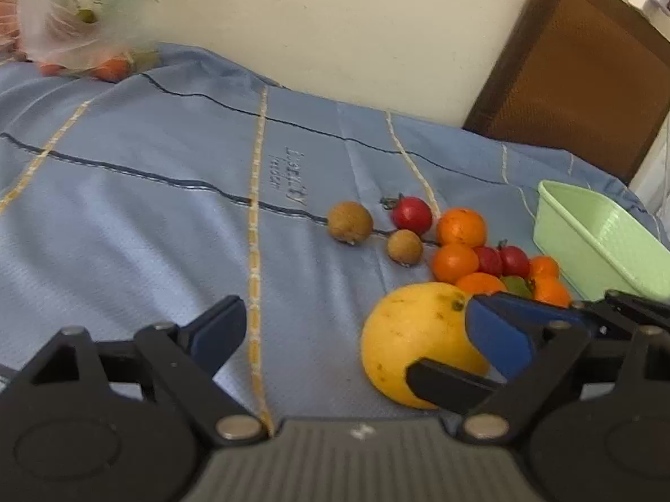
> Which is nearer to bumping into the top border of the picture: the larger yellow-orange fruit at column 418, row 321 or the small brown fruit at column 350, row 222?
the small brown fruit
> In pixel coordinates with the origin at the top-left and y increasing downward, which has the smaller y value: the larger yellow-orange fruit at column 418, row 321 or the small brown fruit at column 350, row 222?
the small brown fruit
